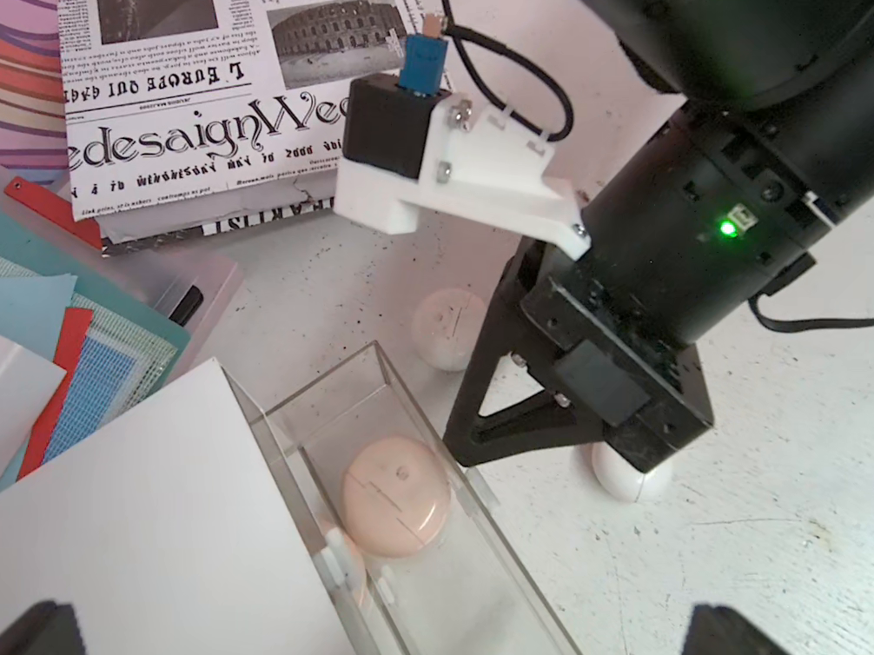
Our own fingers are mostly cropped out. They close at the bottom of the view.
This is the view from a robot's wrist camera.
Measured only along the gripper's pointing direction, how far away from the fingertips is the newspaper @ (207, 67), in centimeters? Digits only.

36.3

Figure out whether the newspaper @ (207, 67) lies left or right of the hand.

left

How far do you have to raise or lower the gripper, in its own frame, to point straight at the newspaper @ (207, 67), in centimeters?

up: 4.6

